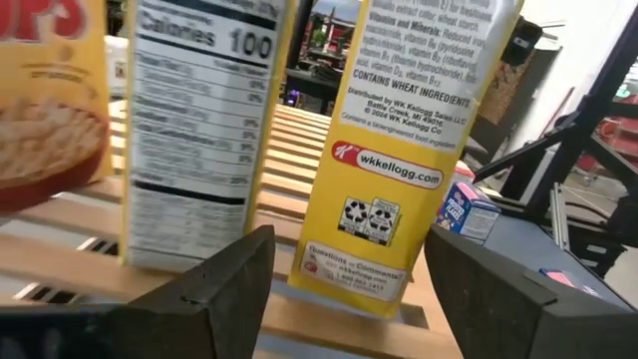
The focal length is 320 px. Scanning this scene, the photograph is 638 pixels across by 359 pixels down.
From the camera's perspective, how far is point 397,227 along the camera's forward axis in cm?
10.3

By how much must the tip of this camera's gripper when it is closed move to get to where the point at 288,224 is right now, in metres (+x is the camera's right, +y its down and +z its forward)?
(-0.027, 0.003, 0.056)

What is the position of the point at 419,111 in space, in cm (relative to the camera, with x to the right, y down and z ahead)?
(2.8, -2.0, 9.1)

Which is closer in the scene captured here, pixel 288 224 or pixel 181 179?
pixel 181 179

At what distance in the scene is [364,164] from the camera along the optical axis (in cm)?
9.9

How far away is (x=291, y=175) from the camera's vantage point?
0.749 ft

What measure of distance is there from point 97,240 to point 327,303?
9.5cm

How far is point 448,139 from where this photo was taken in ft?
0.303

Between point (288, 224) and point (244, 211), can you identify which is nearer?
point (244, 211)

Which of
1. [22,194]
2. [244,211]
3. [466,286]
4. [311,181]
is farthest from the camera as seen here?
[311,181]

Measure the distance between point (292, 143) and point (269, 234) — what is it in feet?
0.675

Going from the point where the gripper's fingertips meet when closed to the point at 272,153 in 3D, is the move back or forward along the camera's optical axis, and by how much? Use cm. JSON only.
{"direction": "forward", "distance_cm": 14.8}

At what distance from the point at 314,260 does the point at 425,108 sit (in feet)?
0.203

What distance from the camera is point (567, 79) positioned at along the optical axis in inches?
154.09

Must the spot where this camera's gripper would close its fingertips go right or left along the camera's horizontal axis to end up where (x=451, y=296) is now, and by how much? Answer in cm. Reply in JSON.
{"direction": "right", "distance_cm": 2.5}

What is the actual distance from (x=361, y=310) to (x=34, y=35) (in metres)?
0.151

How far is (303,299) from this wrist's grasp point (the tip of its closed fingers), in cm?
3.2

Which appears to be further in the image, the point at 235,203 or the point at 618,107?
the point at 618,107

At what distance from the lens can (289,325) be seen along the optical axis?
0.354ft

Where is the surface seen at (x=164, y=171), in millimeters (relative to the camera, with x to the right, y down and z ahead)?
(-45, -3, 92)

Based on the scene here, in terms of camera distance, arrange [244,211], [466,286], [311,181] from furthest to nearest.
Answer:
1. [311,181]
2. [244,211]
3. [466,286]

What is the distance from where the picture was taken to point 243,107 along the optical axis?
0.289 ft

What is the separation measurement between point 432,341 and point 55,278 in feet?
0.423

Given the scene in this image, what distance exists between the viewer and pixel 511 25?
83mm

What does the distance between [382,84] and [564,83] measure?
500.4cm

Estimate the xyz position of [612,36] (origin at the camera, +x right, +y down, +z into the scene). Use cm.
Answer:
(325.3, -163.5, 358.5)

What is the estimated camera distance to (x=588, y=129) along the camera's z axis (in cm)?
66.9
